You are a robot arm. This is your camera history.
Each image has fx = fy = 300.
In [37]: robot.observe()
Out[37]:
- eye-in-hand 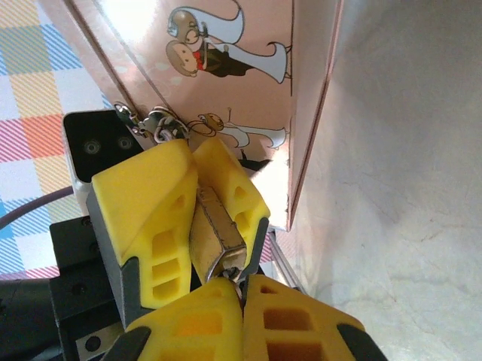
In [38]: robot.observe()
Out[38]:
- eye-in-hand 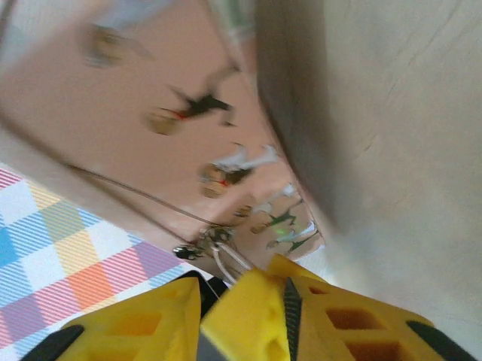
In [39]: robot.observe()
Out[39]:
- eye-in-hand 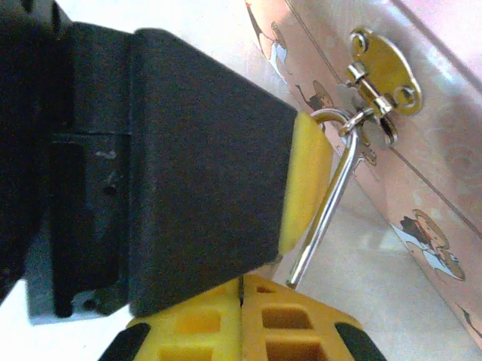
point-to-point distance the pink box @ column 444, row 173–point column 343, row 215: 6.5 cm
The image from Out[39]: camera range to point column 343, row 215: 13.3 cm
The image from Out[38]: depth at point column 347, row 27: 10.6 cm
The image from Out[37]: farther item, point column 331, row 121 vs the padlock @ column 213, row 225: point column 331, row 121
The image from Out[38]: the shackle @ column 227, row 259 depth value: 18.1 cm
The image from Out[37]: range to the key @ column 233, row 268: 9.1 cm
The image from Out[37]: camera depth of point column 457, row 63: 15.2 cm
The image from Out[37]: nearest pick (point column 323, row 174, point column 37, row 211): point column 323, row 174
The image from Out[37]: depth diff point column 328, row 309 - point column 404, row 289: -15.7 cm
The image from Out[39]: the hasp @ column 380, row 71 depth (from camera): 7.0 cm
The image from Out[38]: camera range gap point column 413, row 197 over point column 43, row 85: 3.0 cm
